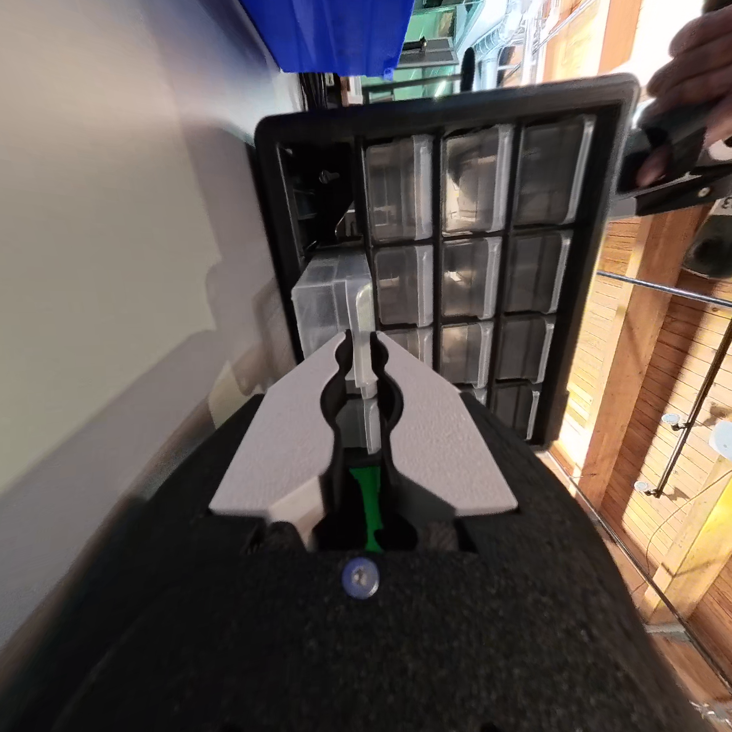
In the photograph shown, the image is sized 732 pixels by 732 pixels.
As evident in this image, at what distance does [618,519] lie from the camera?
375.5 centimetres

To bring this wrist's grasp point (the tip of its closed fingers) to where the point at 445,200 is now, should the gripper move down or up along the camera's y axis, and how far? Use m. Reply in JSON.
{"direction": "up", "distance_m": 0.090}

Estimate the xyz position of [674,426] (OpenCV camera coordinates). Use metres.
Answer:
(2.748, 0.538, 2.735)

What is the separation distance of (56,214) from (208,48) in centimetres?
13.5

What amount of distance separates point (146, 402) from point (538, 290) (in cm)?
23.8

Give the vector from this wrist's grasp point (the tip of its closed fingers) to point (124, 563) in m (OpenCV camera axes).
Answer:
(-0.042, 0.051, -0.097)

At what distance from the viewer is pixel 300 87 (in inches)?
14.81

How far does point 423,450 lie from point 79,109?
112mm

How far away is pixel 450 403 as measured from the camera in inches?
3.58

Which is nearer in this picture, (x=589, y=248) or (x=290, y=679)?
(x=290, y=679)

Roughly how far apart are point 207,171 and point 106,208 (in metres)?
0.066

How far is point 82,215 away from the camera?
0.223 feet

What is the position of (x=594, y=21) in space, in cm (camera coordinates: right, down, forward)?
(226.8, -342.8, 305.3)

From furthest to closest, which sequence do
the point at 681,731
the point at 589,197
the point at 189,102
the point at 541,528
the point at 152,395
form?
the point at 589,197
the point at 189,102
the point at 152,395
the point at 541,528
the point at 681,731

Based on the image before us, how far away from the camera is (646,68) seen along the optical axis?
2.742m

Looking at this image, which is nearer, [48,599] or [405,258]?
[48,599]

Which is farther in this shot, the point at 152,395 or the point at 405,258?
the point at 405,258

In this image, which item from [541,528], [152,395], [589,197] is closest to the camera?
[541,528]

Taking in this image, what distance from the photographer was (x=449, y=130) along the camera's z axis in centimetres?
17.6

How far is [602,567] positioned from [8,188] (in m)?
0.124

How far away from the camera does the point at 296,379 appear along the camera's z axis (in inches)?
3.98

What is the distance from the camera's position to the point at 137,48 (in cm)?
9.0

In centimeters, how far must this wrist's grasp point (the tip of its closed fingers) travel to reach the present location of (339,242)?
13.6

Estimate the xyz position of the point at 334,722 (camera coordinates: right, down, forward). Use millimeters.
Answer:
(-4, 43, 37)

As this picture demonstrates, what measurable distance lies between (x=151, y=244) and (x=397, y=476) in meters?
0.094

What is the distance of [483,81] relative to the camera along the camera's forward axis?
4.490 meters

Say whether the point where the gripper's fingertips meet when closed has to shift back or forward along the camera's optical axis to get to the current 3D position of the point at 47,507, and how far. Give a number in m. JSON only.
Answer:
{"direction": "back", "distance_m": 0.097}
